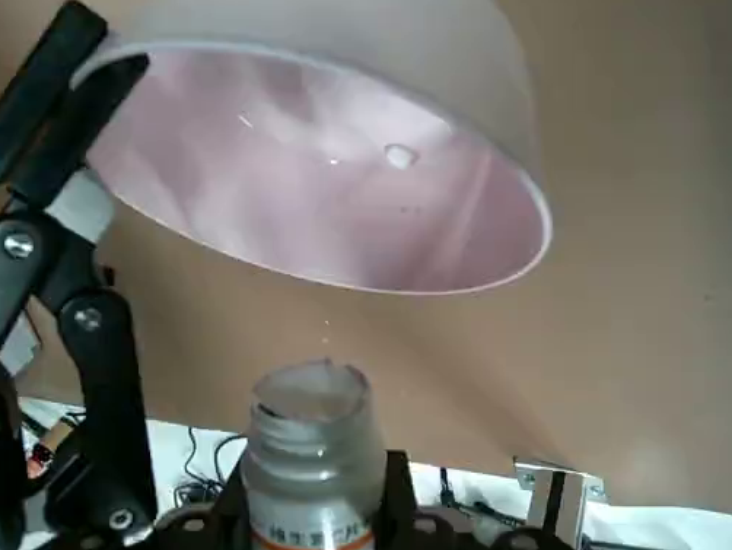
The spot at pixel (652, 247) sits 338 millimetres from the camera.
The spot at pixel (279, 187) is at a depth of 184 millimetres.
The extra depth of the spot at pixel (38, 423) over the spot at pixel (35, 199) is 914 millimetres.
The camera's distance to the spot at pixel (637, 314) is greater than its distance to the spot at pixel (403, 75) by 283 millimetres.
